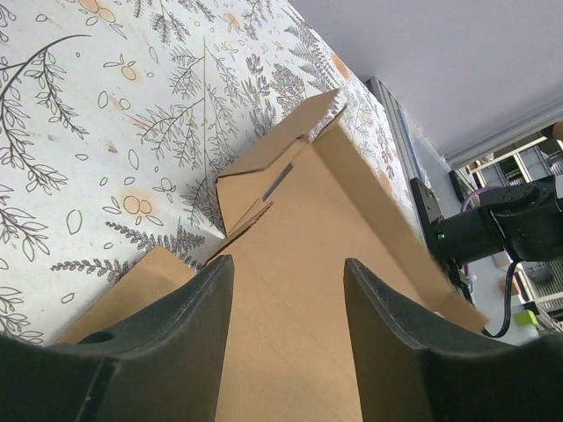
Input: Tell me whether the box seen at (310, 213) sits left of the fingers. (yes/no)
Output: no
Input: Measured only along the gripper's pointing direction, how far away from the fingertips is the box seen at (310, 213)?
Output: 99 mm ahead.
